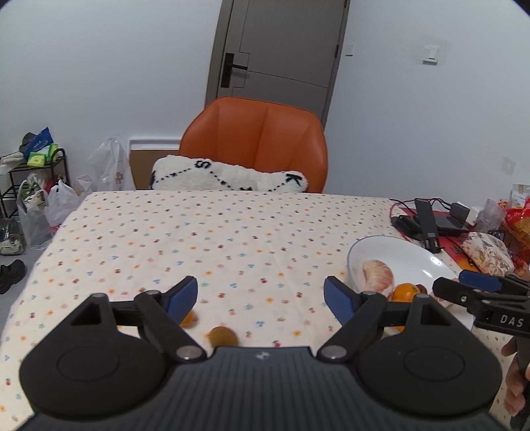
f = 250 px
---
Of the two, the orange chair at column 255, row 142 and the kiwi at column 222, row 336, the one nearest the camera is the kiwi.
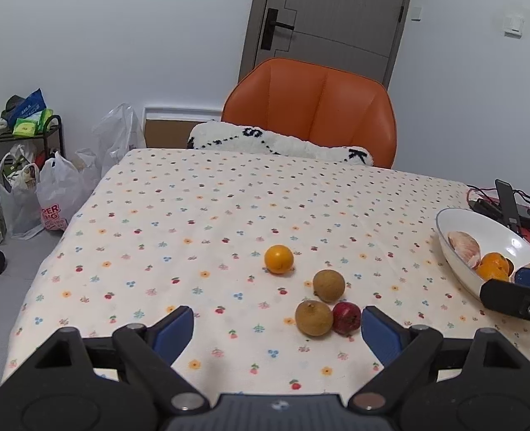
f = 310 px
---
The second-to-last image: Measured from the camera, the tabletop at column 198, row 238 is 33.5 centimetres away.
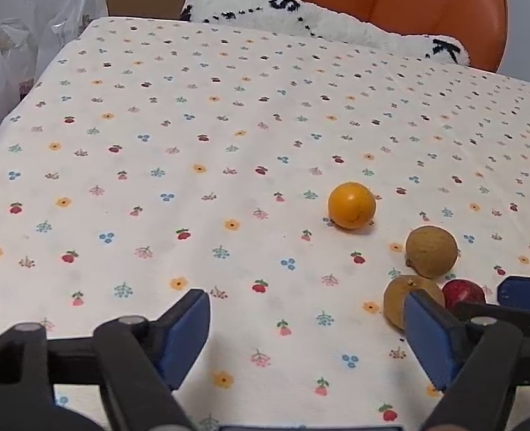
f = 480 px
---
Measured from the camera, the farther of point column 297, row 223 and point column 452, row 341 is point column 297, row 223.
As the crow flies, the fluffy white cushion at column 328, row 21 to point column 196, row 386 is 66.5 centimetres.
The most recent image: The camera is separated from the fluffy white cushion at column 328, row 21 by 70.7 centimetres.
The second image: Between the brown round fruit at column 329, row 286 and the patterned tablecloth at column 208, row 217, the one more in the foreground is the brown round fruit.
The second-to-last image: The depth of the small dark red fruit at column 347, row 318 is 21.1 centimetres.
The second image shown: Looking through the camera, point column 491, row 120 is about 96.0 centimetres away.
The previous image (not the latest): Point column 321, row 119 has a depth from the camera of 84.1 centimetres.
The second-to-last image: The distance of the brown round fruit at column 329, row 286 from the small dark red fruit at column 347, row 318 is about 3.5 centimetres.
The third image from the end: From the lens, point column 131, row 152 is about 137.7 centimetres away.
